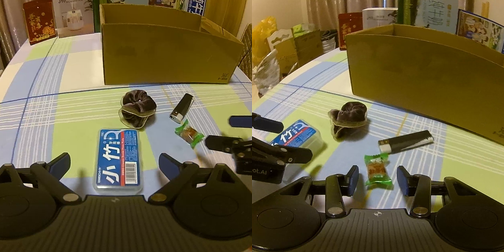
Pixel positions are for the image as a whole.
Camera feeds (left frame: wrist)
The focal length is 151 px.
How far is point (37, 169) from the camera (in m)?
0.08
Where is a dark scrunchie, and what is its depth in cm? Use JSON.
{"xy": [137, 109], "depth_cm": 21.6}
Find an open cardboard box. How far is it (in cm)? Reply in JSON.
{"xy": [167, 55], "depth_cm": 25.0}
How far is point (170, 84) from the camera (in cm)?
31.0
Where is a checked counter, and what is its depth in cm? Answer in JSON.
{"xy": [42, 115], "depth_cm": 25.2}
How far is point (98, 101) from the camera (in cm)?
27.4
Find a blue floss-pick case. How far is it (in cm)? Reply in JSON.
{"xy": [118, 160], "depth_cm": 16.9}
